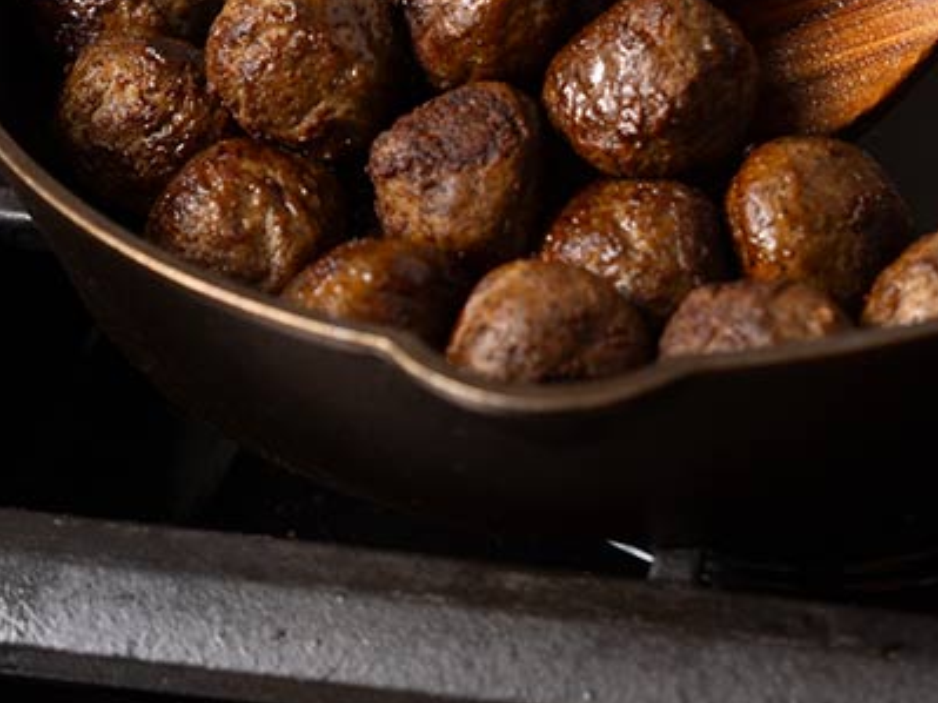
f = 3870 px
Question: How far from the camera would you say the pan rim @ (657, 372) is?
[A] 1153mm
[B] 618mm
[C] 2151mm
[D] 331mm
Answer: [B] 618mm

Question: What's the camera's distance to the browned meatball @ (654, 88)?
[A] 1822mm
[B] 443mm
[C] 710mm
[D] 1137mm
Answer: [C] 710mm

